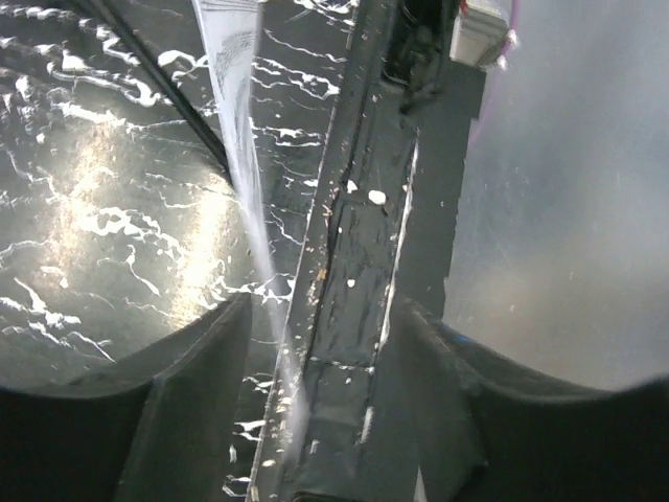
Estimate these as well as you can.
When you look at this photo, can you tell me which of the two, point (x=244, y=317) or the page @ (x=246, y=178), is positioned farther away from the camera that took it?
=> the page @ (x=246, y=178)
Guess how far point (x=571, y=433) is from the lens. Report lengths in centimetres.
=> 4.8 cm
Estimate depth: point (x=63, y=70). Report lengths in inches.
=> 15.2 in
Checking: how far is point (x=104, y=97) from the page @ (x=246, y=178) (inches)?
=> 6.2 in
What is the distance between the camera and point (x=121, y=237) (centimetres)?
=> 36.7 cm
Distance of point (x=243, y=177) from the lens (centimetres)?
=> 38.8 cm
